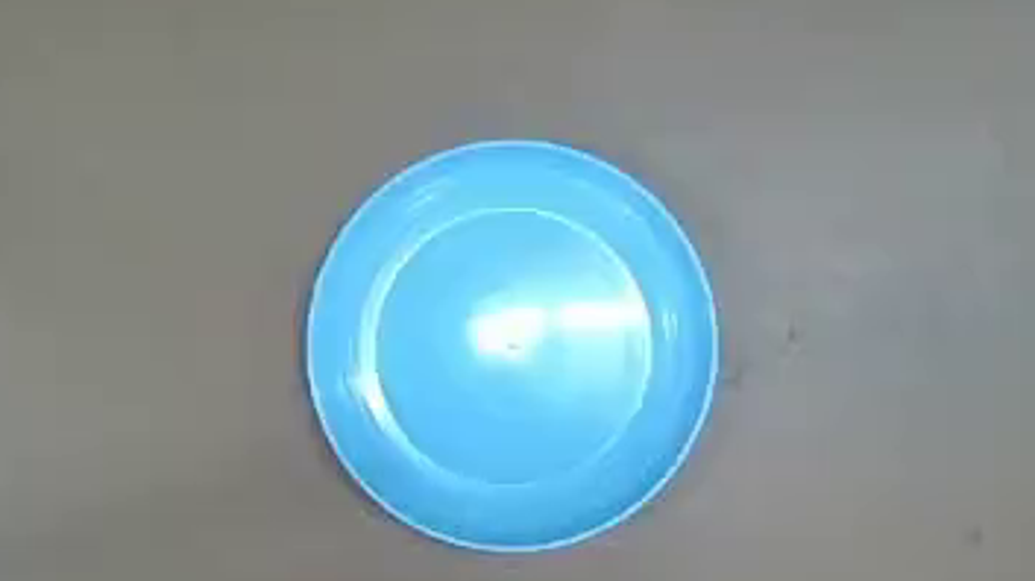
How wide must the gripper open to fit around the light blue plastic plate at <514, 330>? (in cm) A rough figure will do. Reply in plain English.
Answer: The width across the light blue plastic plate at <514, 330> works out to 20 cm.
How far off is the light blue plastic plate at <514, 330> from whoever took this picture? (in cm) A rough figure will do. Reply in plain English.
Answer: Relative to the camera, the light blue plastic plate at <514, 330> sits at a depth of 56 cm.
